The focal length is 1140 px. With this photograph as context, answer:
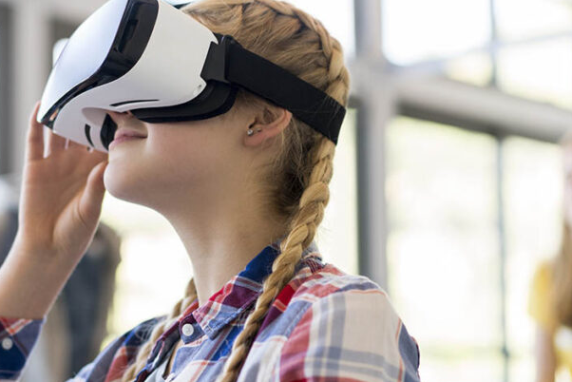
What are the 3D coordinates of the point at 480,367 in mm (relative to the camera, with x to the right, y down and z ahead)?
(1122, 1021, 6664)

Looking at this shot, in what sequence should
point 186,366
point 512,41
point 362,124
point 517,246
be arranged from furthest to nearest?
point 517,246
point 362,124
point 512,41
point 186,366

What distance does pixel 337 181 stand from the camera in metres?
5.81

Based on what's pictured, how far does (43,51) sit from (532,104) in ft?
12.3

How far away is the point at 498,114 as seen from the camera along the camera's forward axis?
6.94 meters

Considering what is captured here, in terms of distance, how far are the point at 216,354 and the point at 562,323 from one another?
213cm

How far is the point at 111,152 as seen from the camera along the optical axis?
4.20 ft

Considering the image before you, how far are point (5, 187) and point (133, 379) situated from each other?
1763mm

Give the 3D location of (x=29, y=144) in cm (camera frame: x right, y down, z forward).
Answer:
(-33, -6, 147)

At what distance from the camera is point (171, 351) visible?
128 centimetres

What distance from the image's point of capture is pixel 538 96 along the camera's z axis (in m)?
7.41

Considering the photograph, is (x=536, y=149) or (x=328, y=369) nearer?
(x=328, y=369)

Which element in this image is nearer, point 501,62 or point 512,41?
point 512,41

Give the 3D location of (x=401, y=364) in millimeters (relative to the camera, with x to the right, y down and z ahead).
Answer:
(104, 157, 1036)

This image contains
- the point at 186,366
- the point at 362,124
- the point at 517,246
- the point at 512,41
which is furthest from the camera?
the point at 517,246

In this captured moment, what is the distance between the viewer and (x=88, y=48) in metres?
1.22

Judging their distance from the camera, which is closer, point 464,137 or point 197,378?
point 197,378

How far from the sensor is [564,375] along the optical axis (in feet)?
26.0

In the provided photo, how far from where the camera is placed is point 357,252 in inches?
239

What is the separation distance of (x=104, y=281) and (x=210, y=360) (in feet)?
6.25

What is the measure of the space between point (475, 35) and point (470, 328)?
1.76m

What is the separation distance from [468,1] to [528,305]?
399 cm

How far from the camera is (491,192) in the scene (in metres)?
6.95
